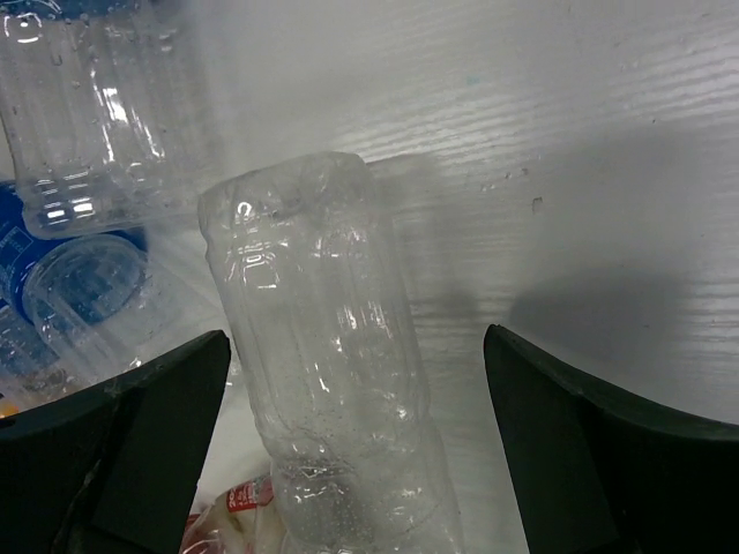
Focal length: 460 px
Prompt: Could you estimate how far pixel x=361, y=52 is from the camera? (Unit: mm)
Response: Its depth is about 163 mm.

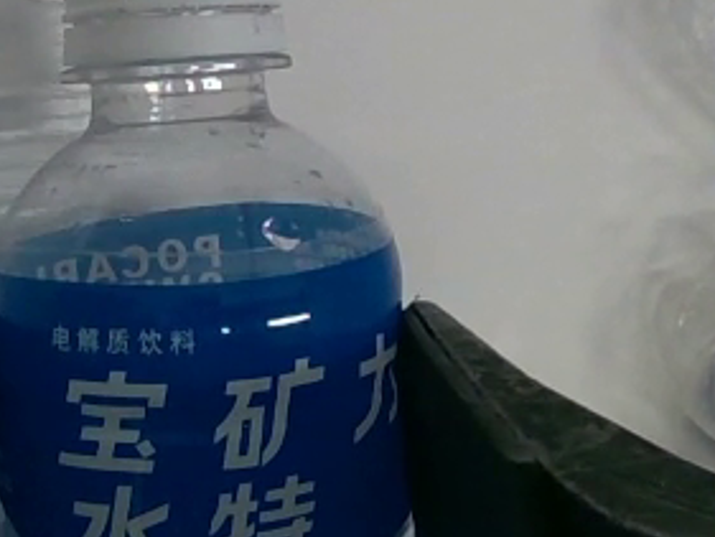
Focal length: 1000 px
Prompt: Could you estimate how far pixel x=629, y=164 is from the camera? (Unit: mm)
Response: Its depth is about 264 mm.

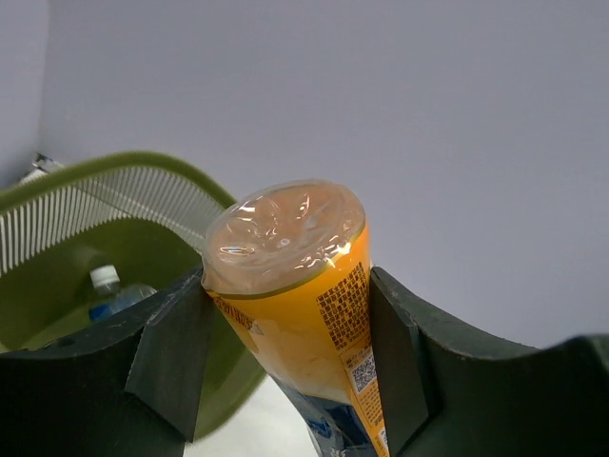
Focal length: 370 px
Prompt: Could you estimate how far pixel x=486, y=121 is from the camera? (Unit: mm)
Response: Its depth is about 515 mm.

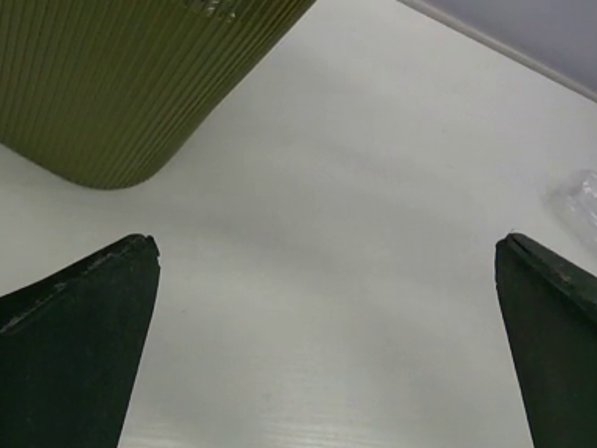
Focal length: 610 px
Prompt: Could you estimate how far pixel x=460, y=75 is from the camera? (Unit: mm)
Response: Its depth is about 742 mm.

